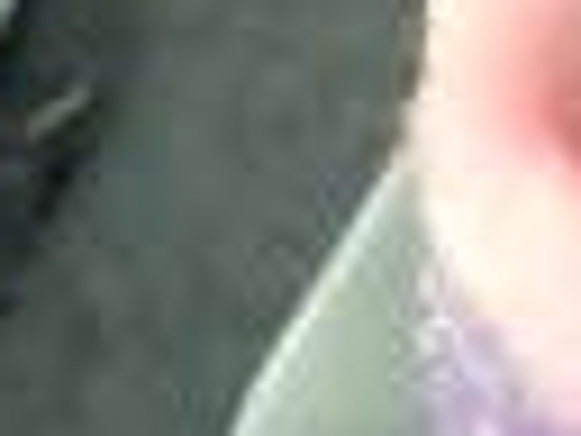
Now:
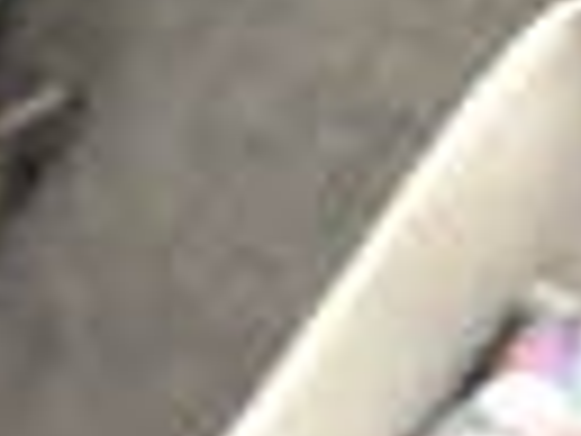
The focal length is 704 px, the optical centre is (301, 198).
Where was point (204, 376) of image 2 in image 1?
[248, 357]
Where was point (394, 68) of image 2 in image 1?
[416, 38]
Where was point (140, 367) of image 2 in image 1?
[184, 354]
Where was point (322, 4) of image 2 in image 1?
out of view
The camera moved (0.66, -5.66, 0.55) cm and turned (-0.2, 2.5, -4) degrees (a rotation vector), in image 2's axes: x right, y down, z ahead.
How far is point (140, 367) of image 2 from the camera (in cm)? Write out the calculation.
Match in image 1: (184, 354)
Lens distortion: too large to triangulate
Depth ~ 152.0 cm
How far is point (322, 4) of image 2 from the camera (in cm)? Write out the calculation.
Match in image 1: out of view, so can't triangulate
Depth ~ 168.0 cm
